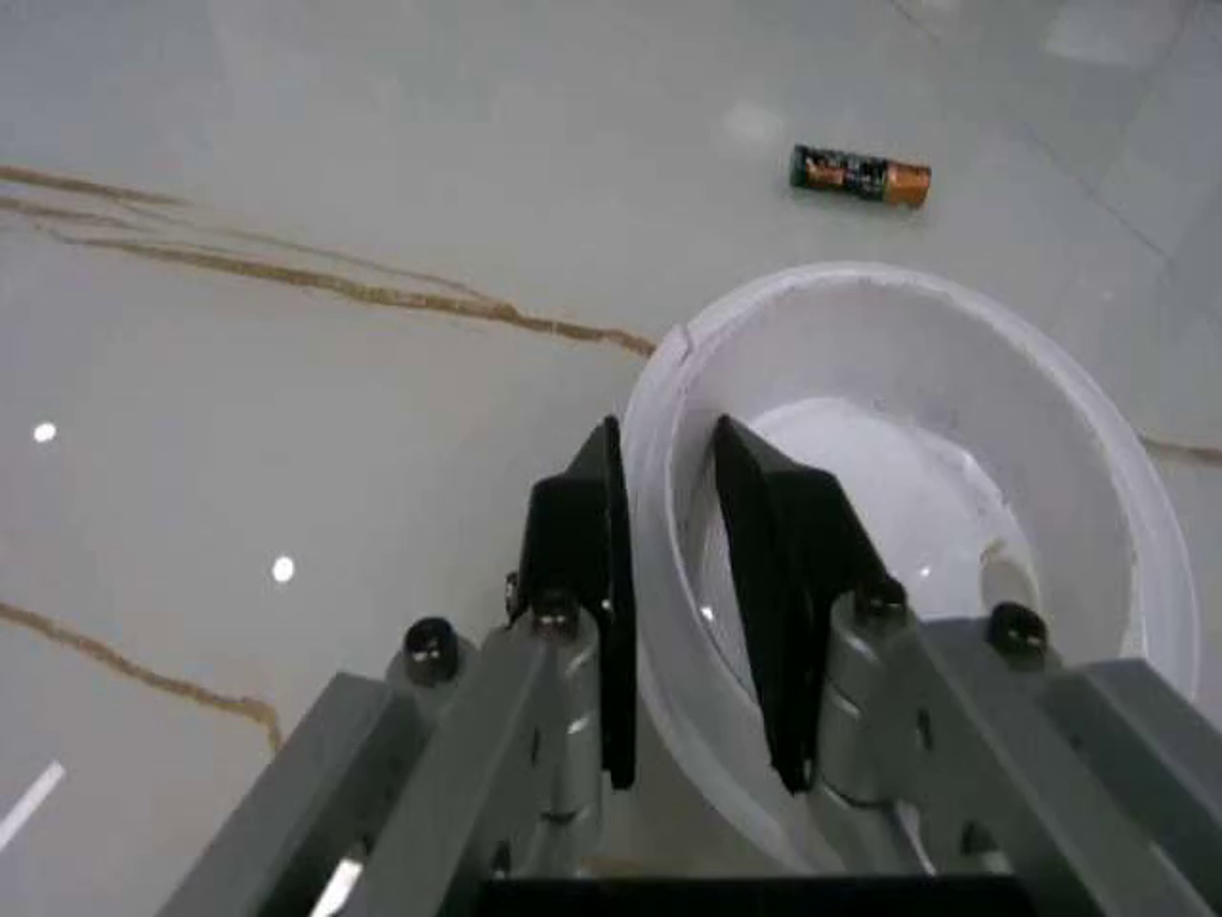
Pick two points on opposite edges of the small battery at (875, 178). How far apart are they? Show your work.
Actual span ≈ 4.2 cm
Edges: (792, 164), (929, 188)
Apparent span = sqrt((929 - 792)^2 + (188 - 164)^2) = 139 px
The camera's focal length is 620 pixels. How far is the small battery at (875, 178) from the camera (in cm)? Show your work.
Depth = focal length * actual span / apparent span = 620 * 4.2 / 139 = 18.7 cm
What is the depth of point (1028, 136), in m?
0.225
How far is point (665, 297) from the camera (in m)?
0.170
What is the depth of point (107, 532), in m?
0.125
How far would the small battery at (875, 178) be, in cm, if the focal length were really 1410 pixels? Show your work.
Depth = focal length * actual span / apparent span = 1410 * 4.2 / 139 = 42.6 cm
